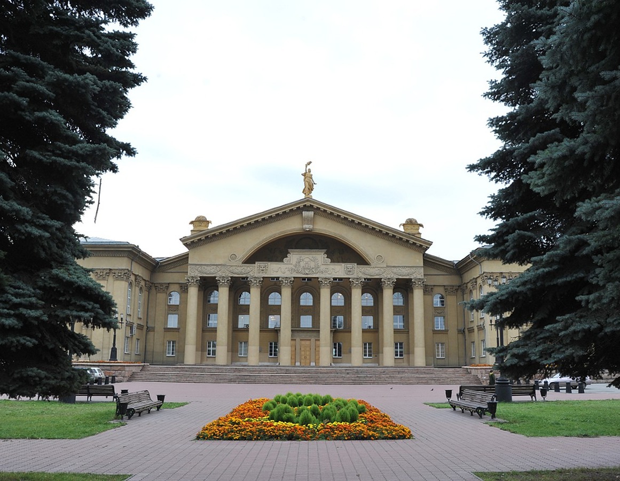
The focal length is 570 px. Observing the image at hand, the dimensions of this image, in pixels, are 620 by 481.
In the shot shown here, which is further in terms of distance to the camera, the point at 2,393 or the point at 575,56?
the point at 2,393

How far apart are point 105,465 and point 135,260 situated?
39489mm

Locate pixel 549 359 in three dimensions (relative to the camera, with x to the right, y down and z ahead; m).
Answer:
(3.76, 1.87, 8.92)

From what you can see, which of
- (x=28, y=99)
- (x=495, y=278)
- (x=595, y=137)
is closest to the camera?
(x=595, y=137)

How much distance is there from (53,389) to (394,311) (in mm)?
46727

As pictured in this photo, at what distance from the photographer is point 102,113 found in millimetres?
8492

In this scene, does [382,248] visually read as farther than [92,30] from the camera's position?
Yes

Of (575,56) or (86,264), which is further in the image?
(86,264)

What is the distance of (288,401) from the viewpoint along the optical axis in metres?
16.8

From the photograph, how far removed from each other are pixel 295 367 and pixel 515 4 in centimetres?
3414

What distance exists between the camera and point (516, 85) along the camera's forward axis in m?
11.5

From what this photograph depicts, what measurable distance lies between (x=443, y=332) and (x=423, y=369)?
1132 cm

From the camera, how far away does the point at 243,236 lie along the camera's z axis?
49094 mm

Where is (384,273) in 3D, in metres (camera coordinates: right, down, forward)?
(6.30, 2.83, 48.22)

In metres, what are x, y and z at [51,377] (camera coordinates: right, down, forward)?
(-3.53, 1.87, 7.77)

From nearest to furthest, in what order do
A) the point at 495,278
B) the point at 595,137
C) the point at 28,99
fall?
the point at 595,137 < the point at 28,99 < the point at 495,278

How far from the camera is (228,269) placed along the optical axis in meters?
48.3

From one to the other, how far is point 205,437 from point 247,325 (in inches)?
1540

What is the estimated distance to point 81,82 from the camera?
306 inches

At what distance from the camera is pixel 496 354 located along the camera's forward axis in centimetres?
1035

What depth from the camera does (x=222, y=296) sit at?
47531mm

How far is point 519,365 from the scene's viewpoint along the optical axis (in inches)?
384

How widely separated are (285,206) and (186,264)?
1179cm
